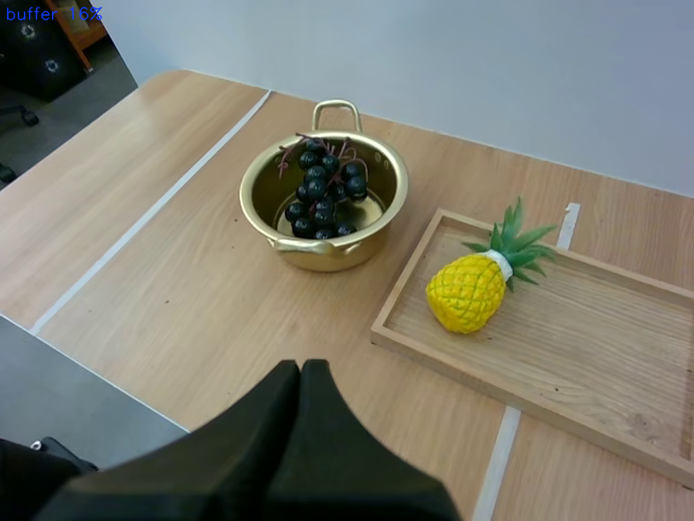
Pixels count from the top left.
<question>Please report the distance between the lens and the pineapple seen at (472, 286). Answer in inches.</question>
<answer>Approximately 13.3 inches.</answer>
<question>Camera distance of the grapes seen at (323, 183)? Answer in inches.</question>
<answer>Approximately 16.6 inches.</answer>
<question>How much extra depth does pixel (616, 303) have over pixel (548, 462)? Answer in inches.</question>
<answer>Approximately 2.5 inches.</answer>
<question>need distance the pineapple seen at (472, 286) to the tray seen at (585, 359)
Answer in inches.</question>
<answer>Approximately 4.8 inches.</answer>
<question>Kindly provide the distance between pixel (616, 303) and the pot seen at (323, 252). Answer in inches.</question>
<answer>Approximately 10.7 inches.</answer>
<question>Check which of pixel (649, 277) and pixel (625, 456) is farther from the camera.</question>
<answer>Pixel (649, 277).</answer>
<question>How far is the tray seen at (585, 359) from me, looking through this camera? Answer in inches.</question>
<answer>Approximately 13.9 inches.</answer>
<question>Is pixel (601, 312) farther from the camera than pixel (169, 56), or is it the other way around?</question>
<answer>Pixel (169, 56).</answer>
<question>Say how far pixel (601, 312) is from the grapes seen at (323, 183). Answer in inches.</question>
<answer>Approximately 11.3 inches.</answer>
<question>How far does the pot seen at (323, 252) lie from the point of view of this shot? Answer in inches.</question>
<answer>Approximately 13.9 inches.</answer>
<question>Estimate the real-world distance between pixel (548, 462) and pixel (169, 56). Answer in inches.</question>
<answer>Approximately 30.3 inches.</answer>
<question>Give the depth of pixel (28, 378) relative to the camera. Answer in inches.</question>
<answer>Approximately 48.4 inches.</answer>
